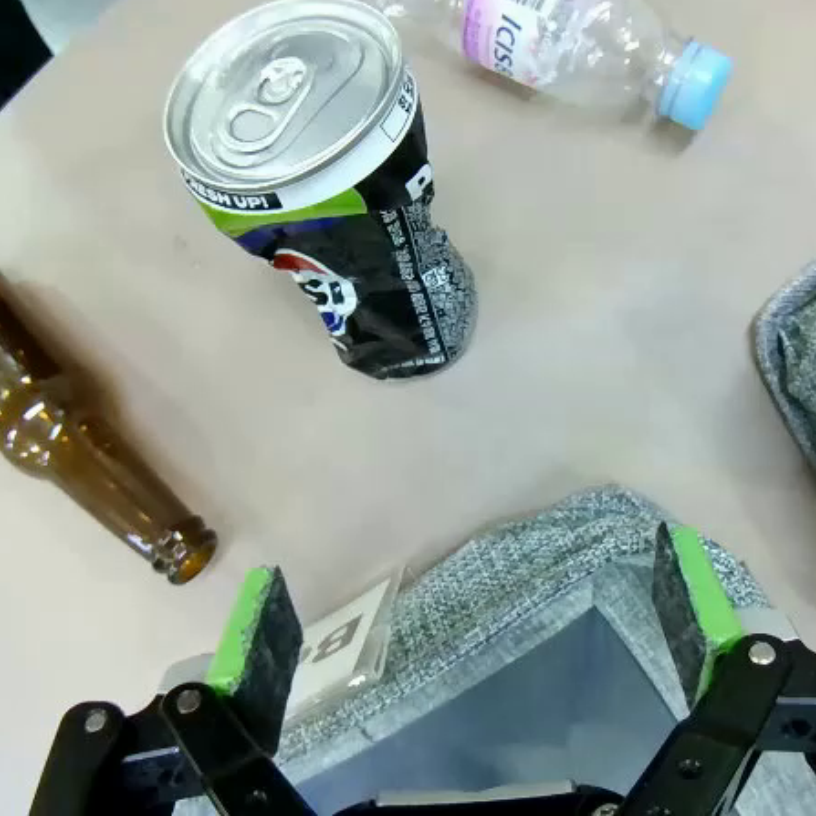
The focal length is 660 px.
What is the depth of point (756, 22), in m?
0.240
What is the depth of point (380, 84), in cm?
12.0
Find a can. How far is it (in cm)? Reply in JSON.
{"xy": [292, 112], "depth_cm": 12.2}
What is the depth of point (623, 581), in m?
0.217
